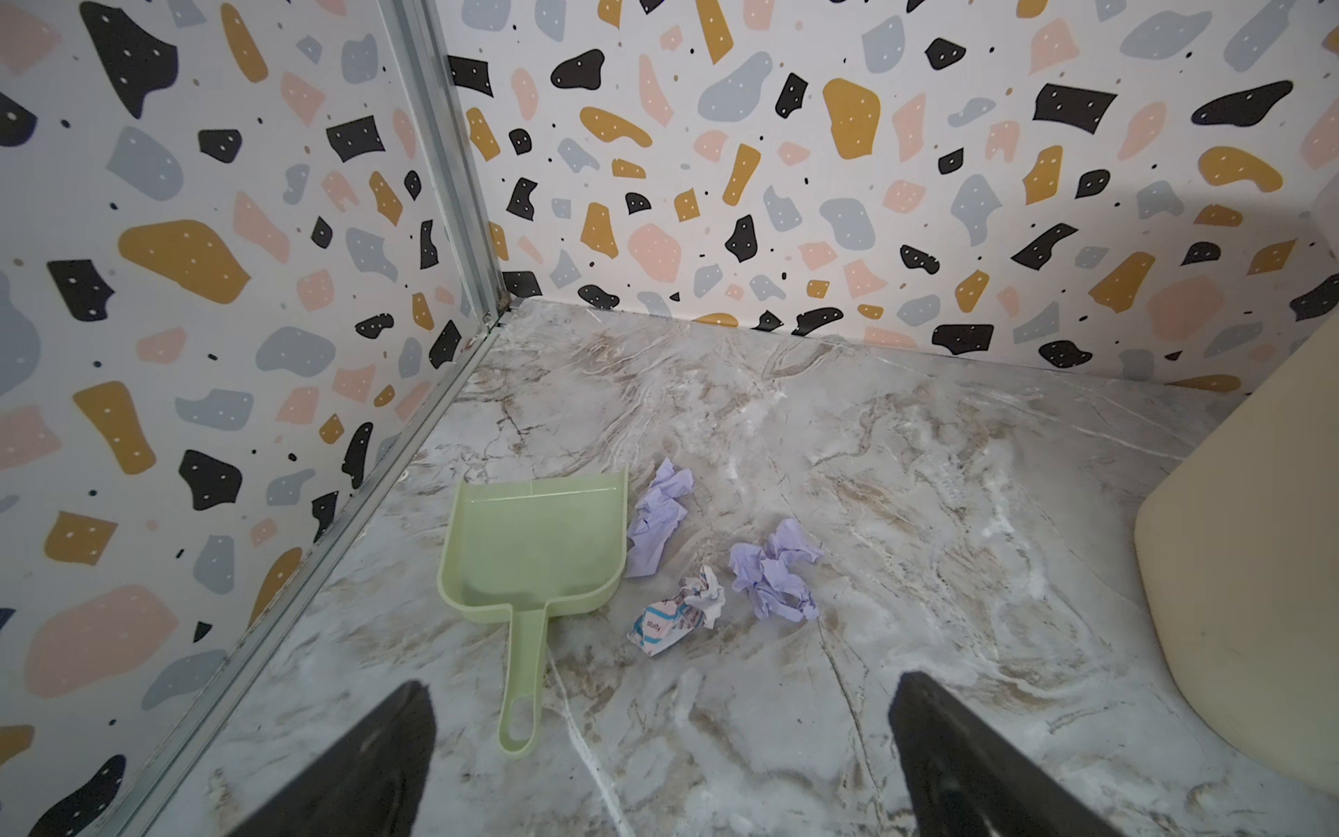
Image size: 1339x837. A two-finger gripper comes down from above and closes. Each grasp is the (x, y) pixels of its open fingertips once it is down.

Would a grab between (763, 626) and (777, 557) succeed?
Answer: Yes

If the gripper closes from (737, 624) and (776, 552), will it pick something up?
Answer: Yes

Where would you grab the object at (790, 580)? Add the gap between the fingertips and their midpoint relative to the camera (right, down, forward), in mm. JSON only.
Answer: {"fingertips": [[746, 636], [786, 544]], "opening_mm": 70, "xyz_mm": [70, 90, 308]}

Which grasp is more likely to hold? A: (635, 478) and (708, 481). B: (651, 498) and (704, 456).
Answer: A

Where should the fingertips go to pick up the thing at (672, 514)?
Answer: [[621, 488], [712, 527]]

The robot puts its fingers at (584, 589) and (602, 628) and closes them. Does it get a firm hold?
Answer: Yes

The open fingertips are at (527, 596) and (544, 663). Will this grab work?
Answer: No

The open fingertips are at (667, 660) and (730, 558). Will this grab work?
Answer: No

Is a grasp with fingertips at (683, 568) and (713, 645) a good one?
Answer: Yes

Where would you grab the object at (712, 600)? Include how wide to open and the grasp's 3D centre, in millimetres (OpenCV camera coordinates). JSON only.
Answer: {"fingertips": [[663, 554], [709, 677]], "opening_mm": 80, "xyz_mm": [15, 101, 299]}

